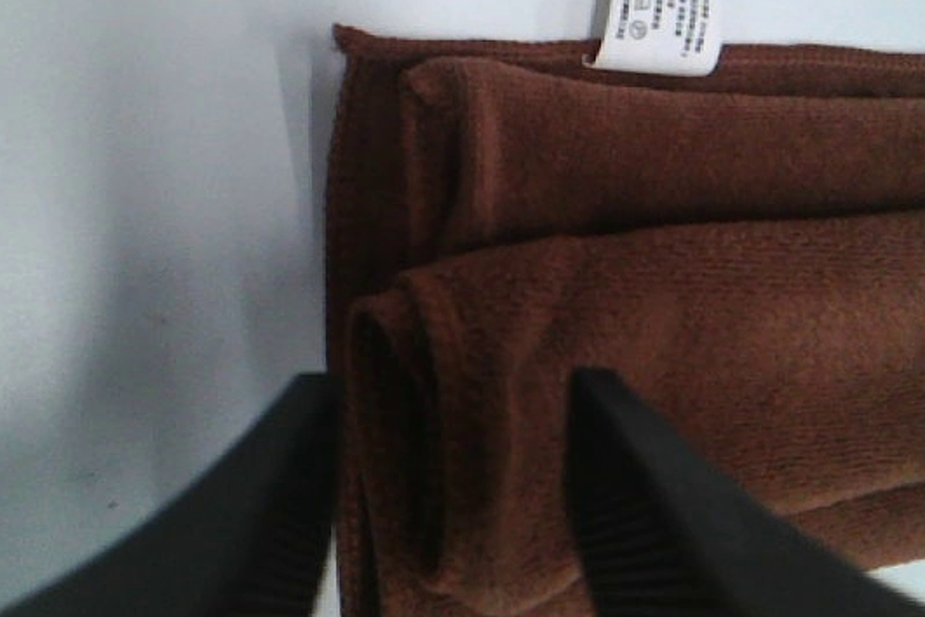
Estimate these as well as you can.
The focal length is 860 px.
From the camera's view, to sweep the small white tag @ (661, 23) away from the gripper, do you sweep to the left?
No
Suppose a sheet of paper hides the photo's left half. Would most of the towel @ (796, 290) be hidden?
No
